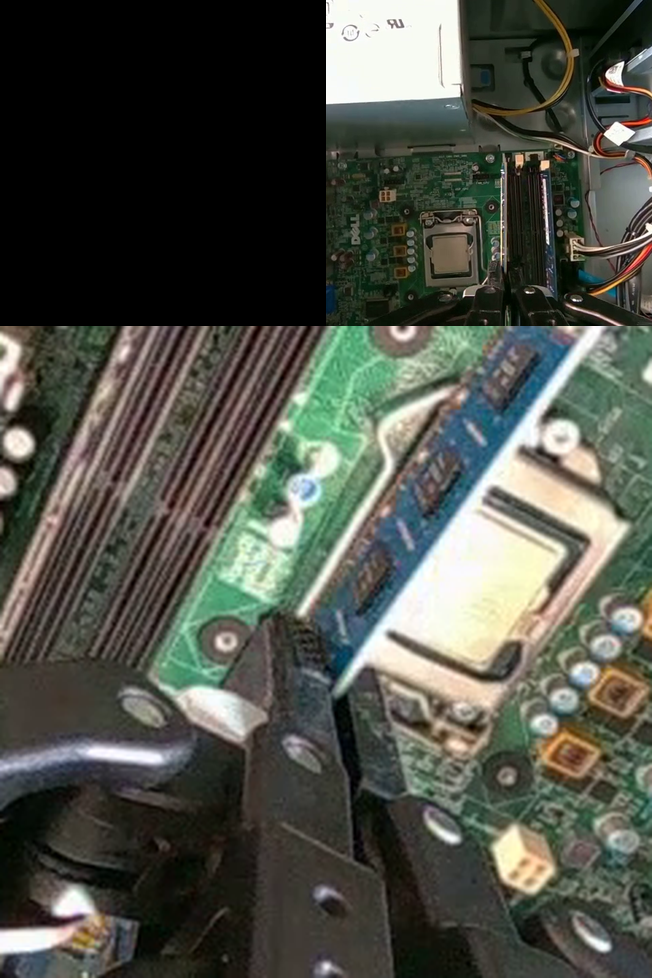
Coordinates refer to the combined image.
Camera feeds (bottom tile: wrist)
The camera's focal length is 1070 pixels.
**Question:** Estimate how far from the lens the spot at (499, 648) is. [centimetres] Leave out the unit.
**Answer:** 23.9

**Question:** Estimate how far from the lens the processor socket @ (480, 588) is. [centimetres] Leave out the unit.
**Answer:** 23.1

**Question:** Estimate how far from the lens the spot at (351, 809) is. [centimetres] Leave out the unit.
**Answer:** 13.2

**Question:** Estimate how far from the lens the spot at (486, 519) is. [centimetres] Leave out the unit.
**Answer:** 22.5

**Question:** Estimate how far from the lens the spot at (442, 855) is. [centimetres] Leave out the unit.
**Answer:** 12.3

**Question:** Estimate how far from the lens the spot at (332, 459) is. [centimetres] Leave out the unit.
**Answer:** 22.4

